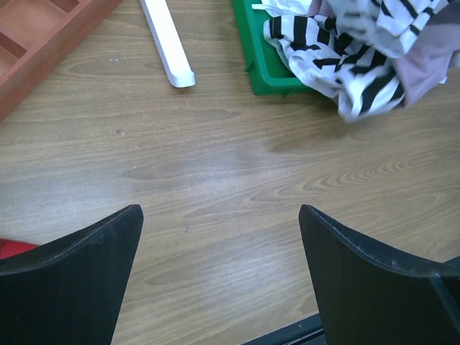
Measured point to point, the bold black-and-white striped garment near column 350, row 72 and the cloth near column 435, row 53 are 4.8 in apart.
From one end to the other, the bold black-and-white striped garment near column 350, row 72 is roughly 8.2 in.
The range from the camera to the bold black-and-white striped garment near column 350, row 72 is 14.9 in.
